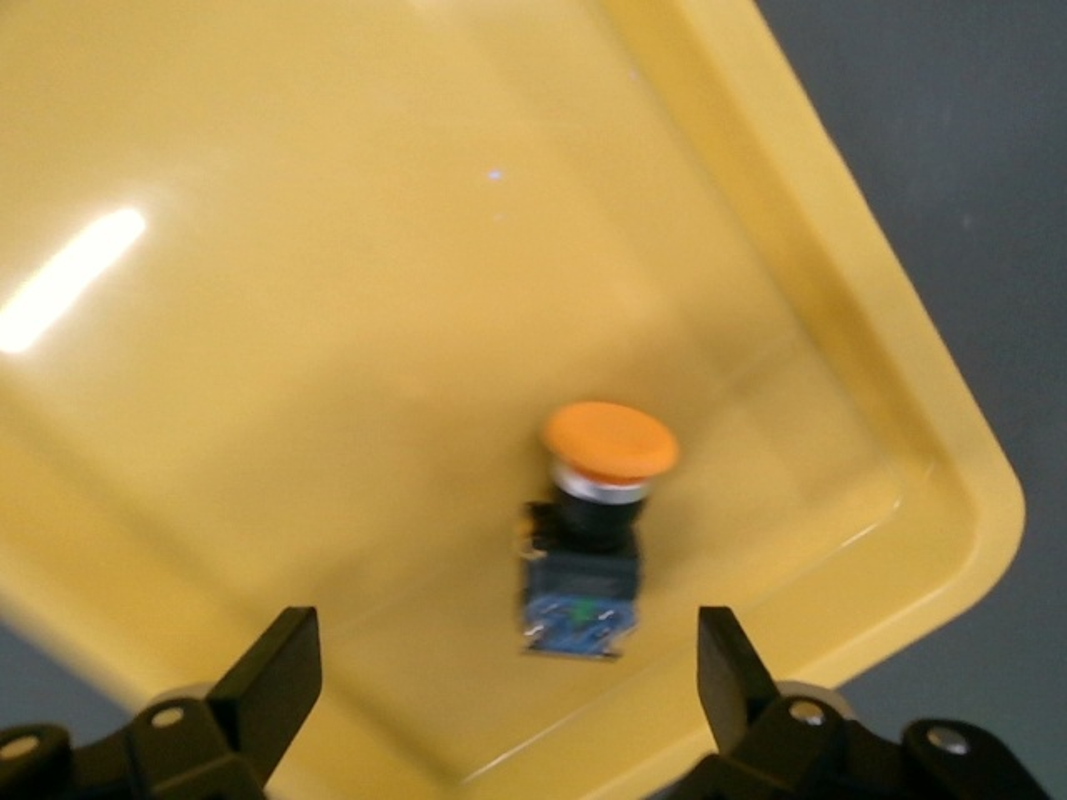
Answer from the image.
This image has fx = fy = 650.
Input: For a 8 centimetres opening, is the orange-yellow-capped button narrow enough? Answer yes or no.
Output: yes
